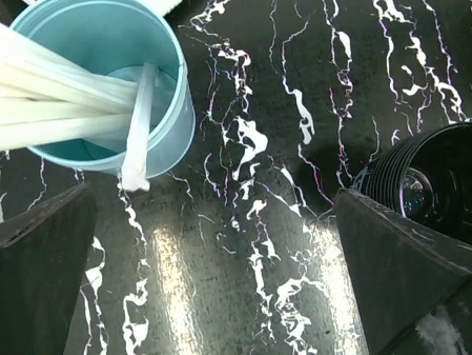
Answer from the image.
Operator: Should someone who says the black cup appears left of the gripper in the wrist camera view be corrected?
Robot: Yes.
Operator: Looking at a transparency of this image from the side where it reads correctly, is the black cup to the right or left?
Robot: Right.
